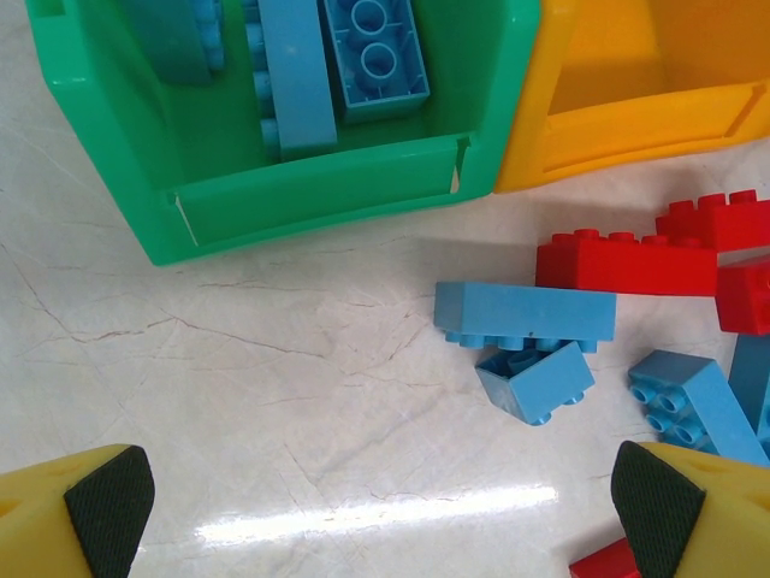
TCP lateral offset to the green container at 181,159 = Left: 7.5 cm.
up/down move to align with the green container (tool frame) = Up: 3.9 cm.
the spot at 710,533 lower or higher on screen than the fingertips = Lower.
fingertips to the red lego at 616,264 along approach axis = 10.0 cm.
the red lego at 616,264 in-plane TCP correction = Right: 9.2 cm and up: 0.2 cm.
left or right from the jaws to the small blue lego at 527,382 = Right.
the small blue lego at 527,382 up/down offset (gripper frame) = Down: 3.5 cm.
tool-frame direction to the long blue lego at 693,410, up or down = Down.
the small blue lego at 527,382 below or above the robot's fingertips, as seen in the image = Above.
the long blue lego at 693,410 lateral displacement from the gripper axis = Right: 12.8 cm.
